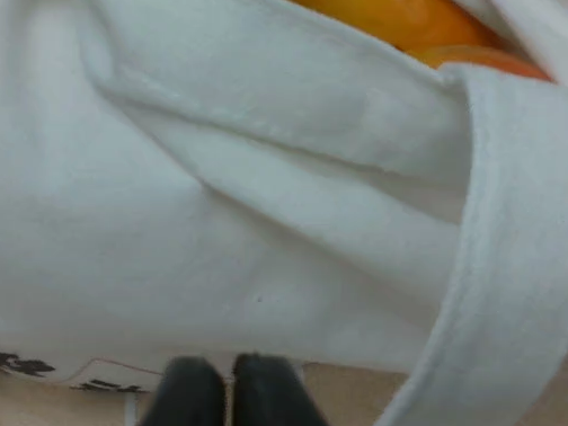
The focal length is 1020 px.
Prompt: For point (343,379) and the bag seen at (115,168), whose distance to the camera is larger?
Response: point (343,379)

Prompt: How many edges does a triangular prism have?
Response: A triangular prism has nine edges.

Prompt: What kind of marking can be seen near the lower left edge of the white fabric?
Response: There is a printed design with black shapes and a thin reddish-brown line.

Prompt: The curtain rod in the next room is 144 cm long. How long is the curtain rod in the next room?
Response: The curtain rod is 144 cm long.

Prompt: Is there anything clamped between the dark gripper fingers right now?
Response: No, the gripper doesn't appear to be holding anything, though its fingertips are right by the lower edge of the white fabric.

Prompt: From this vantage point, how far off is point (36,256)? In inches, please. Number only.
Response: 9.6

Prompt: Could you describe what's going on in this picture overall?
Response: A white cloth bag with a wide strap fills most of the view, lying on a tan surface. Something shiny and orange-yellow peeks out of its opening at the top. Two dark, blurry gripper fingers show at the bottom edge.

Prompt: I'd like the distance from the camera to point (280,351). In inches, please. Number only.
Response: 10.4

